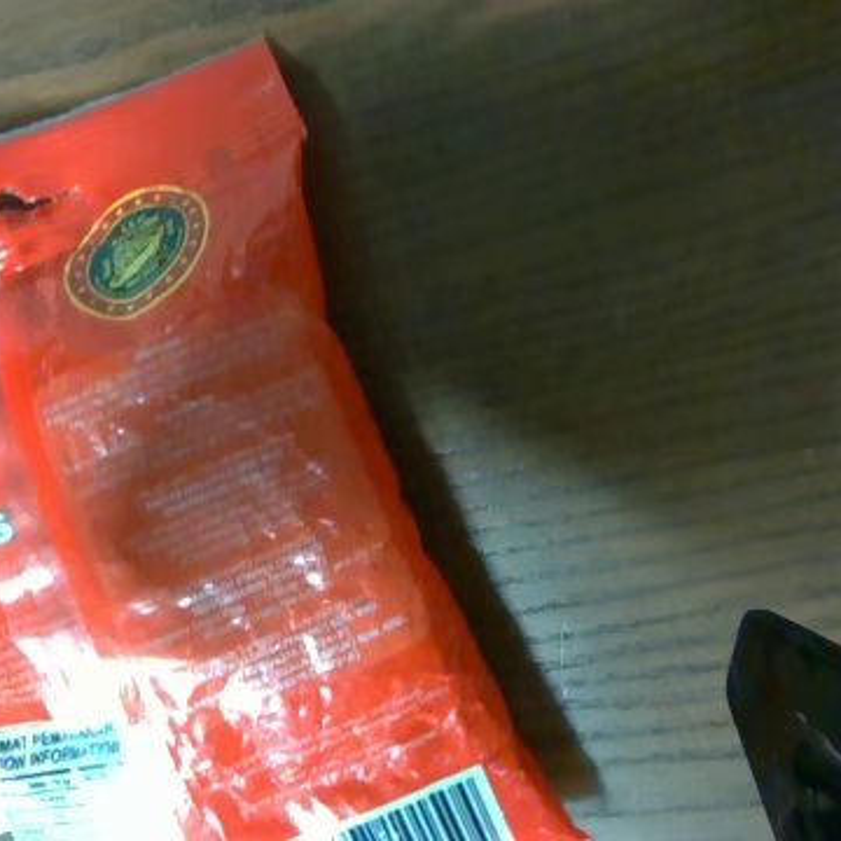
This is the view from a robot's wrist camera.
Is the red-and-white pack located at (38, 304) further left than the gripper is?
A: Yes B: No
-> A
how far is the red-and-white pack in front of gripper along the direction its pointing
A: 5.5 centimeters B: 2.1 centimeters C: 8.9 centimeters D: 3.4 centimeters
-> A
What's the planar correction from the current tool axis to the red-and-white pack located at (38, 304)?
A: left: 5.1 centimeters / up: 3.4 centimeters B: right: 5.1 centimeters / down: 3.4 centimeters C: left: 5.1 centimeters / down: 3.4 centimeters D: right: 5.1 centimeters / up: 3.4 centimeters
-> A
